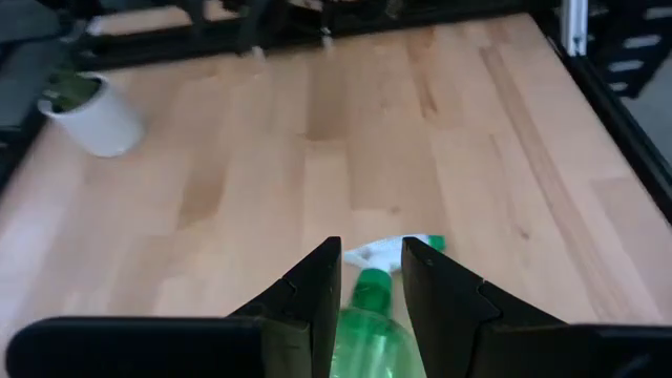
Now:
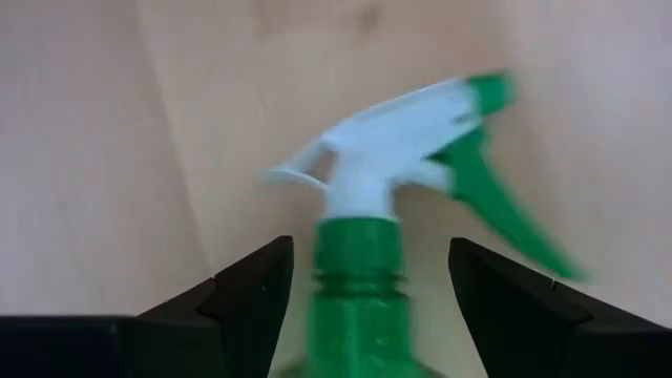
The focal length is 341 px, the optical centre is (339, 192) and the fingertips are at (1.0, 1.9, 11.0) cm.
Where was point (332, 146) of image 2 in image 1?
[369, 248]
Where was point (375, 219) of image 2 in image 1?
[381, 272]
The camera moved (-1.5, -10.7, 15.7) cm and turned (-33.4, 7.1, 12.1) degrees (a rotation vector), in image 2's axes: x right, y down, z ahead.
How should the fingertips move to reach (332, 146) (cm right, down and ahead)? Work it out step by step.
Same point in image 1: (369, 248)
Lens distortion: small
Without the rotation = (369, 248) rotated by (33.4, -7.1, -12.1) degrees = (316, 38)
Disparity in y = 38 − 146 = -108 px
Pixels from centre = 38 − 192 = -154 px
Depth = (focal length × move down − pixels from centre × move ahead) / disparity = (341 × (-10.7) − (-154) × 15.7) / (-108) = (-3648.7 − (-2417.8)) / (-108) = -1230.9 / (-108) = 11.4 cm
Right of the camera = (x − centre x) × depth / focal length = (332 − 339) × 11.4 / 341 = -0.2 cm
Down from the camera = (y − centre y) × depth / focal length = (146 − 192) × 11.4 / 341 = -1.5 cm
From the fingertips = (right, down, depth) − fingertips = (-0.2, -1.5, 11.4) − (1.0, 1.9, 11.0) = (-1.2, -3.4, 0.4) cm
Between the fingers? no
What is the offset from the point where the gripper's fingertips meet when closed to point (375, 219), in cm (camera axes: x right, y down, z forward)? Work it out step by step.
Same point in image 1: (381, 272)
Lens distortion: small
Without the rotation = (381, 272) rotated by (33.4, -7.1, -12.1) degrees = (333, 61)
Disparity in y = 61 − 219 = -158 px
Pixels from centre = 61 − 192 = -131 px
Depth = (focal length × move down − pixels from centre × move ahead) / disparity = (341 × (-10.7) − (-131) × 15.7) / (-158) = (-3648.7 − (-2056.7)) / (-158) = -1592 / (-158) = 10.1 cm
Right of the camera = (x − centre x) × depth / focal length = (375 − 339) × 10.1 / 341 = 1.1 cm
Down from the camera = (y − centre y) × depth / focal length = (219 − 192) × 10.1 / 341 = 0.8 cm
From the fingertips = (right, down, depth) − fingertips = (1.1, 0.8, 10.1) − (1.0, 1.9, 11.0) = (0.1, -1.1, -0.9) cm
Between the fingers? maybe
